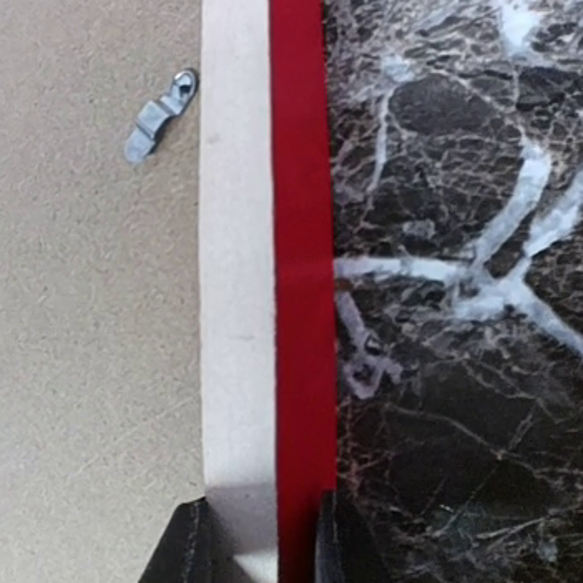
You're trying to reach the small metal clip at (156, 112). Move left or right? left
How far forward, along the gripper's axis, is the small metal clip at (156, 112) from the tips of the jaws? approx. 6.3 centimeters
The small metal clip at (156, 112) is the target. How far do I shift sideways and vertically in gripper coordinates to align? 2.4 centimeters to the left; 5.9 centimeters up
